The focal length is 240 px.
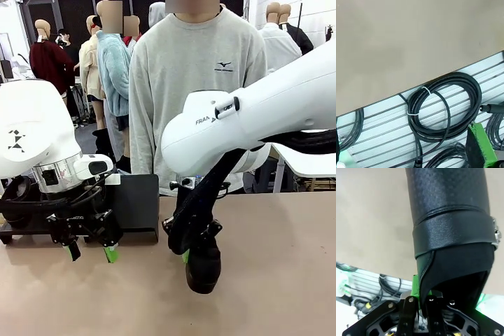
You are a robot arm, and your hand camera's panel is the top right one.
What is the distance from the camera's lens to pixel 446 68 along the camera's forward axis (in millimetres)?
328

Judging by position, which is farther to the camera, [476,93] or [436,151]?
[436,151]

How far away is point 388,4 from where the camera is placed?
0.26 meters

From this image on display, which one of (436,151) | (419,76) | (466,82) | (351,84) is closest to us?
(351,84)

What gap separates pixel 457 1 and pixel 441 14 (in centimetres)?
2.7

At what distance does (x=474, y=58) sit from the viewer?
13.12 inches

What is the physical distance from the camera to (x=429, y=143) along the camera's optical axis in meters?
0.58

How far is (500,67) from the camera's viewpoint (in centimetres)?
54.5

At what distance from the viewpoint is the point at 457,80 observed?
1.685 ft

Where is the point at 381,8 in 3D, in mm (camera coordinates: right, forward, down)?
(-44, 263, -88)

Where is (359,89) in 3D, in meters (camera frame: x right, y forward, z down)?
(-0.080, 0.306, 0.008)

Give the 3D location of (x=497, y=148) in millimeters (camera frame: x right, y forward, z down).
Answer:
(237, 681, 197)

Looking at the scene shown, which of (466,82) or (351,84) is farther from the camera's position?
(466,82)

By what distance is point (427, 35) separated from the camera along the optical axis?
29.6 cm

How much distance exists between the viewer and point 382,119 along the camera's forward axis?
1.690 feet

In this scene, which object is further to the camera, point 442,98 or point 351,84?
point 442,98

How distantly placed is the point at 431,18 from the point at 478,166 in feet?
0.69

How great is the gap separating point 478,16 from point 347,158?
17.17 inches

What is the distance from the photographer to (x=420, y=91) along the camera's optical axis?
1.620 feet

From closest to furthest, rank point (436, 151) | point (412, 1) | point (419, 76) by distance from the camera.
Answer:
point (412, 1) → point (419, 76) → point (436, 151)

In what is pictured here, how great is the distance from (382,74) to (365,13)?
0.08 meters

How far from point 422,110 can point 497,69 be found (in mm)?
203

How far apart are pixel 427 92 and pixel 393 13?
25.2 cm
